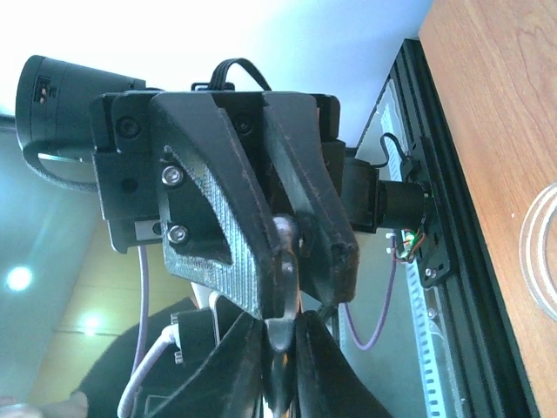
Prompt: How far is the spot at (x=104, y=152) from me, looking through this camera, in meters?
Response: around 0.131 meters

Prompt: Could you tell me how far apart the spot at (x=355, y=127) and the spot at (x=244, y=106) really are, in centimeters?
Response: around 66.6 centimeters

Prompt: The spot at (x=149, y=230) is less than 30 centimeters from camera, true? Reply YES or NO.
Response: YES

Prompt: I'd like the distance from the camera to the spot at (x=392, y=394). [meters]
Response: around 0.492 meters

